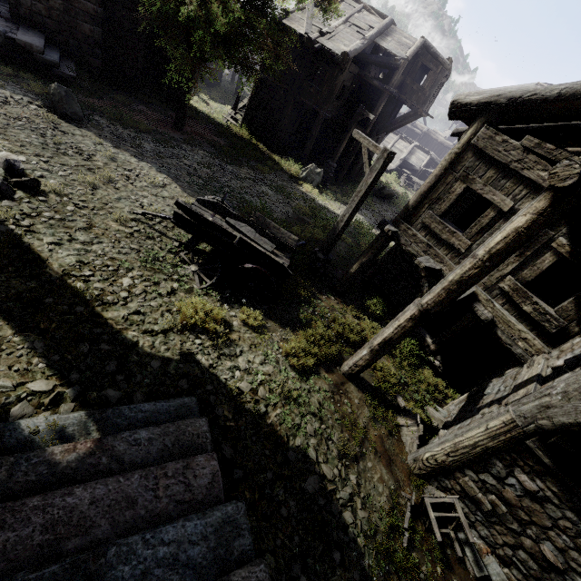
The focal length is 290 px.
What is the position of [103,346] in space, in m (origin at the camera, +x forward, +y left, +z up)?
(4.54, 2.93, -0.87)

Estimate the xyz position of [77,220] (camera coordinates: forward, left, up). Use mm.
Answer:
(6496, 4760, 1573)

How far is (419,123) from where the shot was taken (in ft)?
149

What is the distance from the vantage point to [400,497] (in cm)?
517

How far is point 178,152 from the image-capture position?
12.6 m

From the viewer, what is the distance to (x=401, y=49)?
17.9 meters

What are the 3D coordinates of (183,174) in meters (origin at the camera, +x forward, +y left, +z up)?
(11.16, 4.10, 4.45)

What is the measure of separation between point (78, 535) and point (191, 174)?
1117cm

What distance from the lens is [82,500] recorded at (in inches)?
106

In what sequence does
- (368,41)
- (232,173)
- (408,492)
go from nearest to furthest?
1. (408,492)
2. (232,173)
3. (368,41)

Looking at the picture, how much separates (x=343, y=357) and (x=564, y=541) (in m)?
4.60

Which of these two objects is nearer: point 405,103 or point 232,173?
point 232,173

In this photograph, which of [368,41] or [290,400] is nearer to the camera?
[290,400]

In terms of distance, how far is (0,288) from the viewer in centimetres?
448

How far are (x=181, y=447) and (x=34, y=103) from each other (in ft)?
42.2

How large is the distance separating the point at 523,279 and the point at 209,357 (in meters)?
6.77

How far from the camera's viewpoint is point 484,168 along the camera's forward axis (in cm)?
654

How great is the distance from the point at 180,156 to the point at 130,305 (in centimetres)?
936

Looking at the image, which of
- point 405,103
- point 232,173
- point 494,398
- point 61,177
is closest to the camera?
point 494,398

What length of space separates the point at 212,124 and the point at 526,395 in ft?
69.1

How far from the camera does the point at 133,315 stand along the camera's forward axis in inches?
208

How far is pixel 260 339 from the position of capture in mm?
6340
